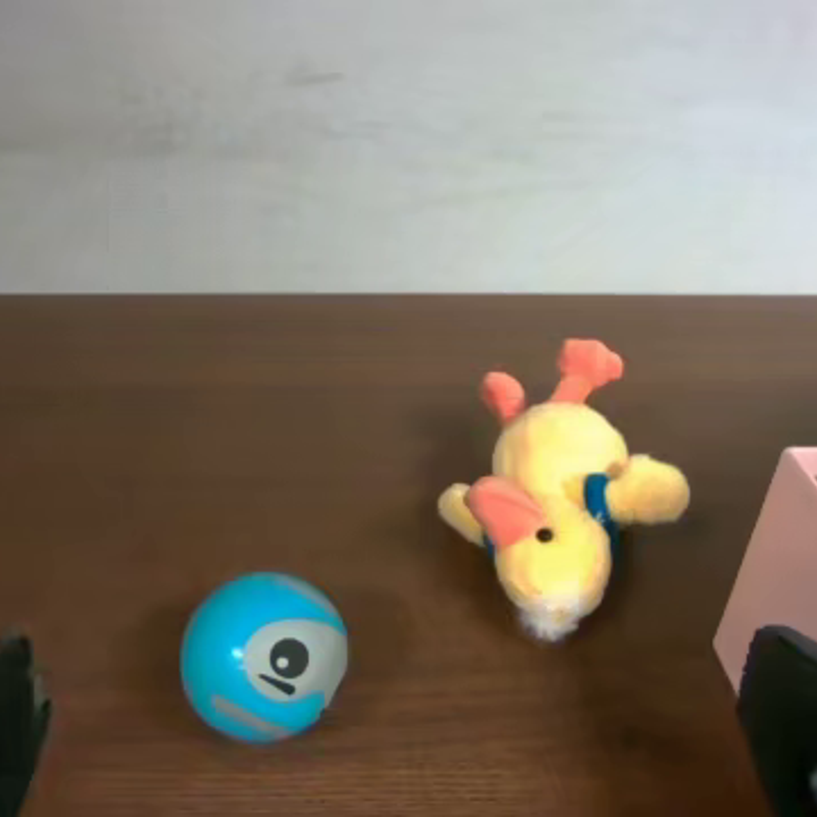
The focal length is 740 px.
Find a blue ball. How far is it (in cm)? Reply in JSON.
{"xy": [264, 647], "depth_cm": 24.0}
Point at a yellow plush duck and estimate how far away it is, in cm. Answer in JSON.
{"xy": [570, 489], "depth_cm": 32.7}
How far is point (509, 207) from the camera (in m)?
0.59
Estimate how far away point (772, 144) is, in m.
0.57
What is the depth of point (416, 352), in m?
0.53
